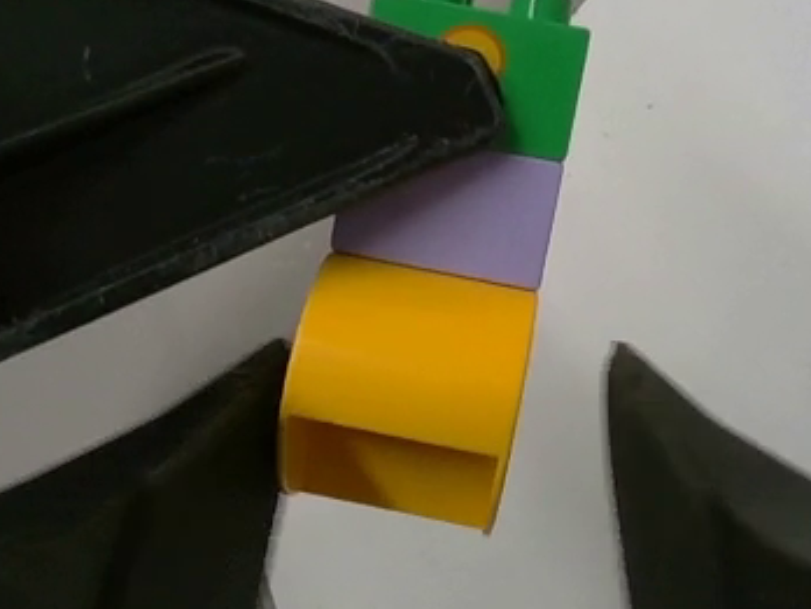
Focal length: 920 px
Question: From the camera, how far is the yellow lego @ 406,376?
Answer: 4.9 in

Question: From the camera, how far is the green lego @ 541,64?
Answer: 5.1 in

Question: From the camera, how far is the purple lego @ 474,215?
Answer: 5.2 in

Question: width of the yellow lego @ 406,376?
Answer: 1.2 in

